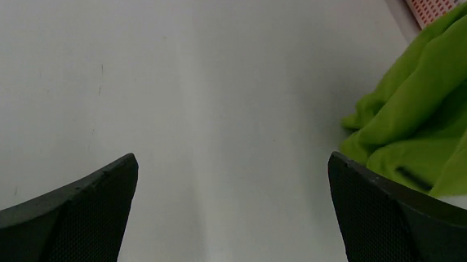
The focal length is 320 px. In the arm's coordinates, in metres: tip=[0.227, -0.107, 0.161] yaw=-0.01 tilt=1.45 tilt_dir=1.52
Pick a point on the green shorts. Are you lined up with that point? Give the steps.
Green shorts: pixel (437, 113)
Going straight down, the gripper lands at: (167, 233)
Gap right in the image ~ 0.246 m
Gap up in the image ~ 0.118 m
Image right, in the arm's axes = (cos(yaw), sin(yaw)) = (cos(-0.01), sin(-0.01)) = (1.000, -0.010)
Image up, in the arm's axes = (-sin(yaw), cos(yaw)) = (0.010, 1.000)
Move = gap right * image right + gap up * image up = 0.246 * (1.000, -0.010) + 0.118 * (0.010, 1.000) = (0.247, 0.116) m
Goal = tip + move = (0.227, -0.107) + (0.247, 0.116) = (0.474, 0.009) m
Length of the move = sqrt(0.247**2 + 0.116**2) = 0.273 m
Lined up (within 0.02 m)? 0.273 >= 0.02, so no
